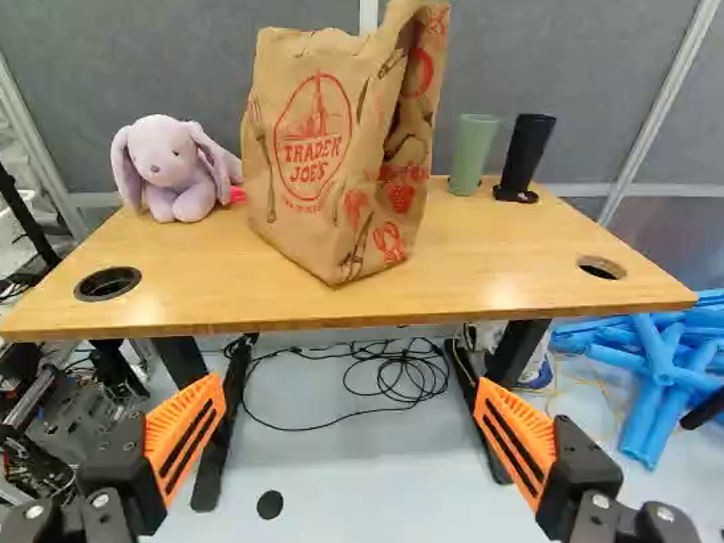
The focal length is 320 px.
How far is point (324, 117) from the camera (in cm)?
47.9
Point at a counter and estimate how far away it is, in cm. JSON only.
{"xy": [501, 278], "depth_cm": 53.3}
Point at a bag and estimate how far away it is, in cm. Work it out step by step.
Location: (338, 155)
Edges: (319, 279), (350, 35)
Size in pixels = √((350 - 319)² + (279 - 35)²) = 246 px
Real size ≈ 33.9 cm
Distance = focal length × real size / size in pixels = 320 × 33.9 / 246 = 44.1 cm
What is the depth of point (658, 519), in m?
0.10
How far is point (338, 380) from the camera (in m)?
1.22
